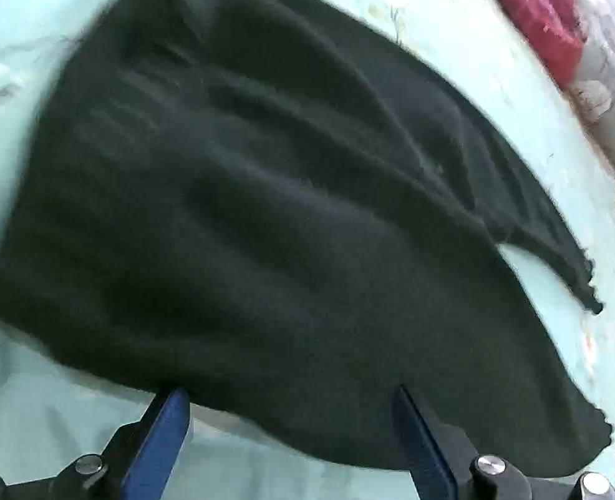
Is it the spot at (406, 117) or the spot at (270, 70) that's farther from the camera?
Options: the spot at (270, 70) | the spot at (406, 117)
=> the spot at (406, 117)
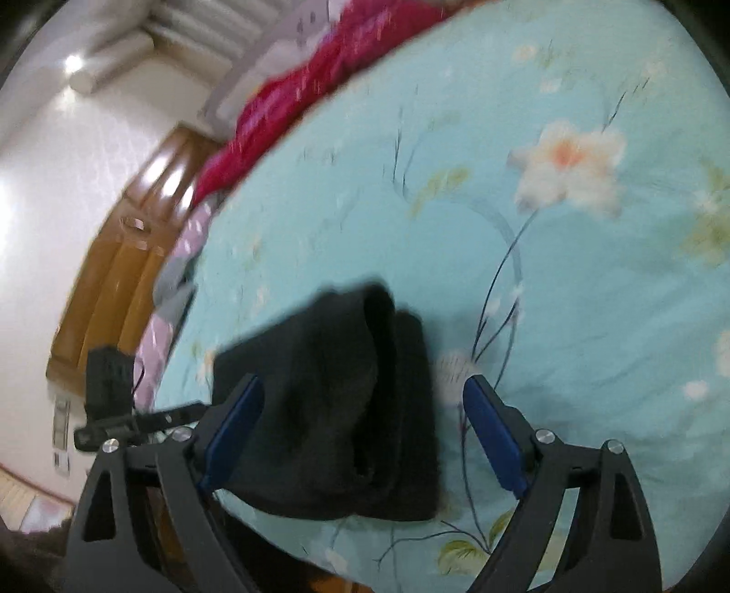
Is it the spot at (230, 453) or the spot at (320, 539) that's farther from the camera?
Options: the spot at (230, 453) | the spot at (320, 539)
=> the spot at (320, 539)
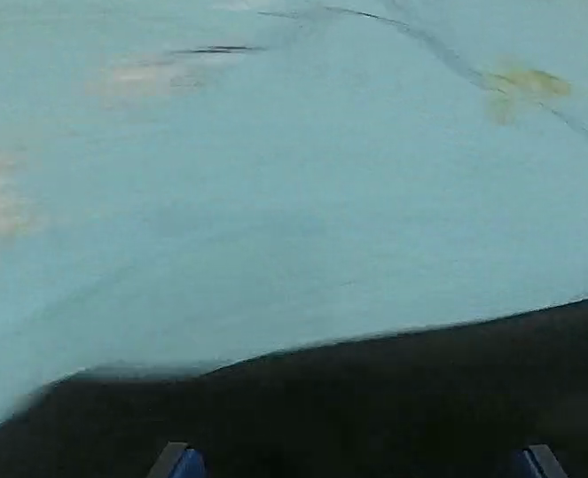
Is it the spot at (555, 347) or the spot at (167, 79) that's farther from the camera?
Options: the spot at (167, 79) | the spot at (555, 347)
=> the spot at (167, 79)
